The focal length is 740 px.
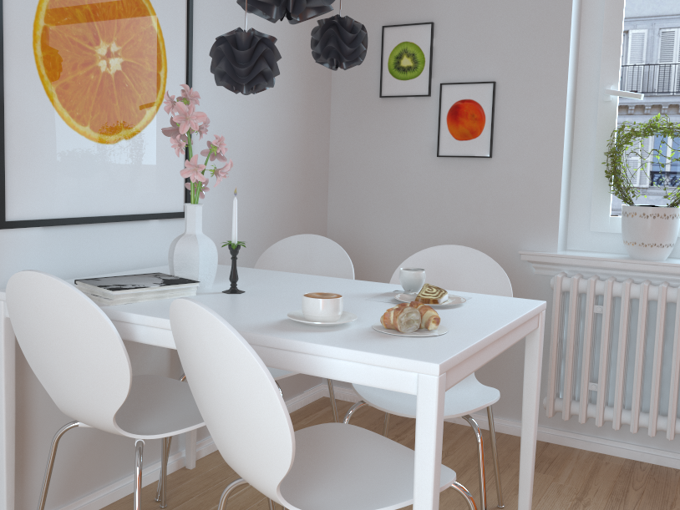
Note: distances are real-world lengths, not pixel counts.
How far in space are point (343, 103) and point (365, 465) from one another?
85.5 inches

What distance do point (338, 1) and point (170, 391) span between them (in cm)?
213

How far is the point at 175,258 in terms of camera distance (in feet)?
6.79

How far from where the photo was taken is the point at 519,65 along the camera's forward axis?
3.11 meters

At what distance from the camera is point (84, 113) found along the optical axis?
2.21 meters

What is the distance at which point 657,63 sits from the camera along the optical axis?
9.89 feet

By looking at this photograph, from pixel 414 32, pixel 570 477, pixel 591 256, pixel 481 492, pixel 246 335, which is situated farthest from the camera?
pixel 414 32

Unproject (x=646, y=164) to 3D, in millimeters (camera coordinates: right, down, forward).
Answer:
(1214, -362, 2973)

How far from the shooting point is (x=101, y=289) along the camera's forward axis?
6.02ft

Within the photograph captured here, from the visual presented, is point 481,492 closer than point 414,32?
Yes

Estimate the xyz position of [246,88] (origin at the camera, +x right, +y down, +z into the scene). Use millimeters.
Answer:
(-229, -407, 1791)

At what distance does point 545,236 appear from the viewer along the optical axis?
10.2ft

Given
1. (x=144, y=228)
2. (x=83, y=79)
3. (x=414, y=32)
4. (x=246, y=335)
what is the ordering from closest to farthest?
(x=246, y=335) → (x=83, y=79) → (x=144, y=228) → (x=414, y=32)

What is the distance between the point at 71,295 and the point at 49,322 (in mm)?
133

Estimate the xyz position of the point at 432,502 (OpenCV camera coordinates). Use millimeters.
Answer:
(172, 462, 1400)

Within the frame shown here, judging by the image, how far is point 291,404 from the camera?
3.42 m

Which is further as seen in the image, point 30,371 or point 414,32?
point 414,32

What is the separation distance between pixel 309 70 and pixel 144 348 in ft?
4.95

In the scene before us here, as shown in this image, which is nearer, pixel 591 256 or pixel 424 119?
pixel 591 256

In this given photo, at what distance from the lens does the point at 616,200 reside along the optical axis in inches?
123

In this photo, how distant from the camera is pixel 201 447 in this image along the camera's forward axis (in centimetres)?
285

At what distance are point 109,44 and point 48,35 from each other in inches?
9.4

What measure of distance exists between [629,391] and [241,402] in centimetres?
214
